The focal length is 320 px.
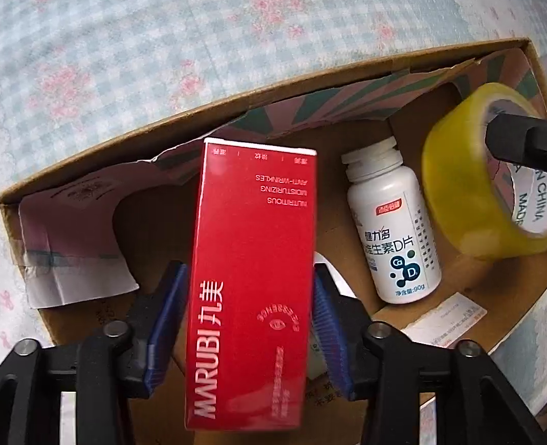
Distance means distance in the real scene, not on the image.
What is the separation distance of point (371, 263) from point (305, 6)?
0.666 feet

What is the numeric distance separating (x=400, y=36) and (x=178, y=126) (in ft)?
0.744

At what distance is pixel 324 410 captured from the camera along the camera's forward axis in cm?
16.1

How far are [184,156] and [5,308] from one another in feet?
0.690

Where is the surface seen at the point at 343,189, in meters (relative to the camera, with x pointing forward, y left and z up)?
(0.219, -0.050, 0.023)

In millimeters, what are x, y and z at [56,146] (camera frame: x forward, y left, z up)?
(182, 155, 52)

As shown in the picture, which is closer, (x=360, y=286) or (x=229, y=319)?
(x=229, y=319)

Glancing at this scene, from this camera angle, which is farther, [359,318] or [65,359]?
[359,318]

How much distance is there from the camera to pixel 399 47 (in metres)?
0.225

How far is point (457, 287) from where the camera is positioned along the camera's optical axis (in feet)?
0.687

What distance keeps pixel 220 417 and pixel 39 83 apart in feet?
0.810

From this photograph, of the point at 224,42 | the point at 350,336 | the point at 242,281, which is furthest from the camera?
the point at 224,42

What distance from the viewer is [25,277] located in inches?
3.78

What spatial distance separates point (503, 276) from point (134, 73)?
312 mm

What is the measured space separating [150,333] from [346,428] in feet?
0.426

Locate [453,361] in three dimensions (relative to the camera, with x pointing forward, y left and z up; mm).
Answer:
(71, -50, -39)

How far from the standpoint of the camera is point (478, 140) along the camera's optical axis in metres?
0.143

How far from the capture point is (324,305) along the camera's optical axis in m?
0.099

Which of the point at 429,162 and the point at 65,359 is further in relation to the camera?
the point at 429,162

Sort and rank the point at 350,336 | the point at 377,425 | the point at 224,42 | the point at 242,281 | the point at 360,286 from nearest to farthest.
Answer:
the point at 377,425
the point at 350,336
the point at 242,281
the point at 224,42
the point at 360,286

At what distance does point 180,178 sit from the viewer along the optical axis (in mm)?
181

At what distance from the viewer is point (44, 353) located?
6.7 centimetres

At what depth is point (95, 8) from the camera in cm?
17.5
